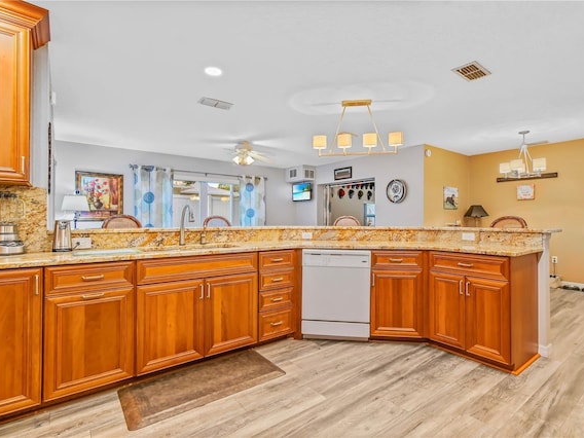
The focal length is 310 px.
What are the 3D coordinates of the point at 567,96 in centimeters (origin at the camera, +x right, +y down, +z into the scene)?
(289, -129, 321)

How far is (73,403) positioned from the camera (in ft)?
6.33

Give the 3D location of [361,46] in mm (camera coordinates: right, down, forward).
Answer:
(522, -1288, 2339)

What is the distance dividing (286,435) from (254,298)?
1.14 meters

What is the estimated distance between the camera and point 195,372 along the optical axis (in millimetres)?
2290

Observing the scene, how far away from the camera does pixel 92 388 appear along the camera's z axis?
6.40ft

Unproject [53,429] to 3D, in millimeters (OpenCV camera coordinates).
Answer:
(-1250, 1107, 1702)

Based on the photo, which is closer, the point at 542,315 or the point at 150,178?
the point at 542,315

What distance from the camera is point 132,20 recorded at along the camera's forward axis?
2.11 metres

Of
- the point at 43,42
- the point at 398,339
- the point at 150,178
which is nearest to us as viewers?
the point at 43,42

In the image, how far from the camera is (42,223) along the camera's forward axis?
2270mm

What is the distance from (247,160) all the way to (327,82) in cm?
240

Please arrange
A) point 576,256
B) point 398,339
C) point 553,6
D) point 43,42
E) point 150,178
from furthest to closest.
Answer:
point 150,178, point 576,256, point 398,339, point 43,42, point 553,6

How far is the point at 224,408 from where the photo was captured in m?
1.87

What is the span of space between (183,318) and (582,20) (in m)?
3.34

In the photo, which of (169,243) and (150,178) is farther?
(150,178)

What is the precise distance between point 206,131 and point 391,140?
2743 millimetres

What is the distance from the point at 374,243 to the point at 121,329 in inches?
85.4

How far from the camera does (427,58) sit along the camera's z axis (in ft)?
8.14

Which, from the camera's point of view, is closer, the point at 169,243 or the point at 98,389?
the point at 98,389

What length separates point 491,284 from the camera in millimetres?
2271

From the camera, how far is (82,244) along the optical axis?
7.88 feet

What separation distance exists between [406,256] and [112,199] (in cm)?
538
